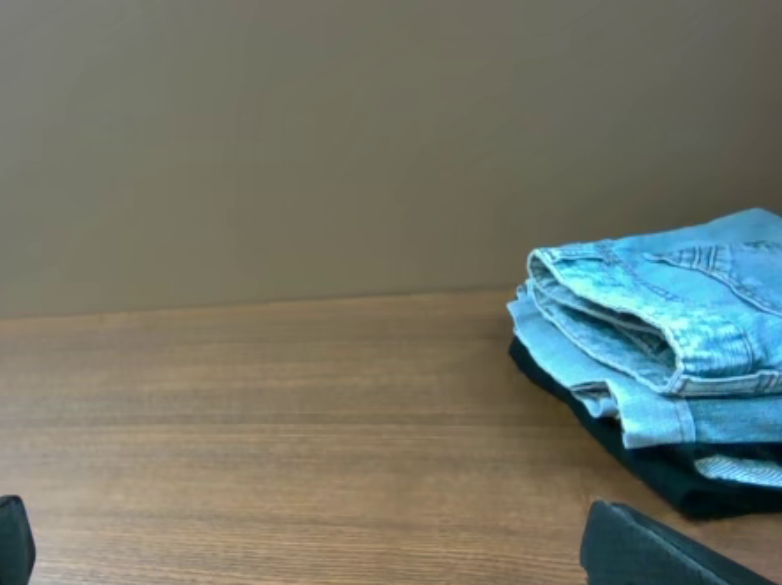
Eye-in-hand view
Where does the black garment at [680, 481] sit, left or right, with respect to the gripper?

right

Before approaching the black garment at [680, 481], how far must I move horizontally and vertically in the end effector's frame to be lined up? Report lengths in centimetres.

right 18.9 centimetres, down 13.3 centimetres

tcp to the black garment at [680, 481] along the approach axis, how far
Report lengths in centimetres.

16.7 centimetres

